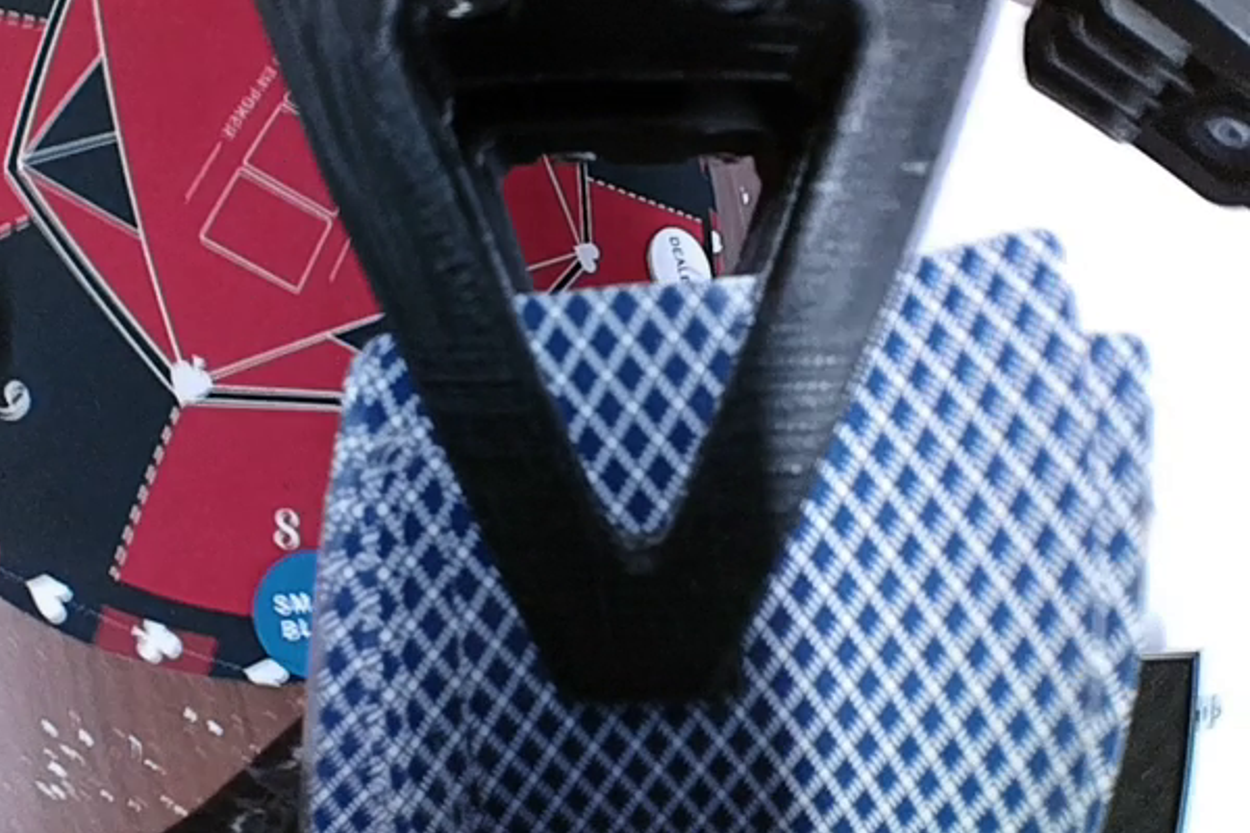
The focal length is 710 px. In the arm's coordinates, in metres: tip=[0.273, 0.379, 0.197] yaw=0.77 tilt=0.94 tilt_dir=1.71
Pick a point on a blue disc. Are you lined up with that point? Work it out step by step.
Blue disc: pixel (284, 596)
Spot straight below the gripper: (291, 629)
Offset right in the image: about -0.003 m
Offset up in the image: about 0.013 m
Image right, in the arm's axes = (cos(yaw), sin(yaw)) = (cos(0.77), sin(0.77)) = (0.718, 0.696)
Image up, in the arm's axes = (-sin(yaw), cos(yaw)) = (-0.696, 0.718)
Move = offset right * image right + offset up * image up = -0.003 * (0.718, 0.696) + 0.013 * (-0.696, 0.718) = (-0.011, 0.007) m
Goal = tip + move = (0.273, 0.379) + (-0.011, 0.007) = (0.262, 0.386) m
Distance to move = sqrt((-0.011)^2 + 0.007^2) = 0.013 m
Lined up (within 0.02 m)? 0.013 < 0.02, so yes
